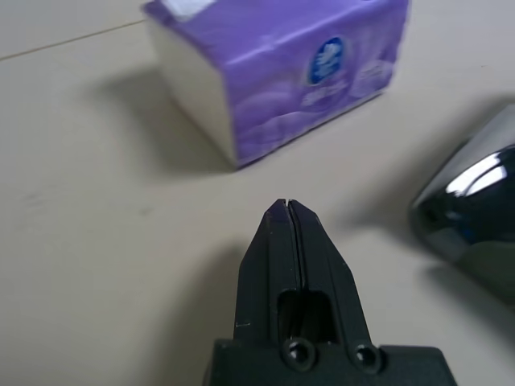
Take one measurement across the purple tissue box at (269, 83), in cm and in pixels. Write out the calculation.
Real size ≈ 13.7 cm
Edge pixels: (168, 83), (388, 83)
Apparent size = 388 - 168 = 220 px
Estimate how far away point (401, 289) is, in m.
0.129
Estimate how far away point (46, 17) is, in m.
0.326
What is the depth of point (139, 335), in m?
0.126
